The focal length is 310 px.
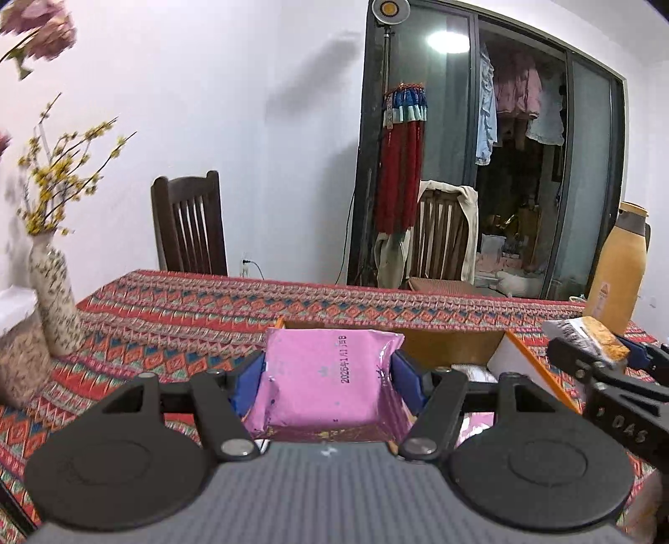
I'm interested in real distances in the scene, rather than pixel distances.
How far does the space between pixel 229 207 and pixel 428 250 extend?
1.053 metres

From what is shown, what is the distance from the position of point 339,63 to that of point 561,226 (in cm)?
203.1

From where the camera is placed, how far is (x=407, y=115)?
1.329 meters

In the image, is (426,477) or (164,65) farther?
(164,65)

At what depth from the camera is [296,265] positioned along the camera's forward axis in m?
2.011

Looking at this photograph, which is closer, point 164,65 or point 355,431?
point 355,431

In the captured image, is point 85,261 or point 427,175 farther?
point 427,175

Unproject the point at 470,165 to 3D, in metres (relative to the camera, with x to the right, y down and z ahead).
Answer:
(0.939, -0.765, 1.852)

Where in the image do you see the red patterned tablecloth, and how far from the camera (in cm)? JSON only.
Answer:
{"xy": [188, 309], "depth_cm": 54.3}

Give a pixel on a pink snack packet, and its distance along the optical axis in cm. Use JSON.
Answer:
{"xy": [323, 373], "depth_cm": 13.5}

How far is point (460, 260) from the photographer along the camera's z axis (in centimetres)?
165.5

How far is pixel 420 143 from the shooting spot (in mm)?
1401

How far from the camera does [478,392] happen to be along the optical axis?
9.1 cm

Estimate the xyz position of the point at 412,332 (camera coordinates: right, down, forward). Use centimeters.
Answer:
(10.9, 7.0, 40.2)

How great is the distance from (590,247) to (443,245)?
1633 mm

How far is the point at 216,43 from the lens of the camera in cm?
89.2

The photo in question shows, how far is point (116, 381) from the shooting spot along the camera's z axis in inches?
13.05

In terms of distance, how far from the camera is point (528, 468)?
45mm

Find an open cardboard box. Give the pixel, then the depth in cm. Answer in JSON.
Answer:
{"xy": [451, 340], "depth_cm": 40.6}

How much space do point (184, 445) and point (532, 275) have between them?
371.4 centimetres
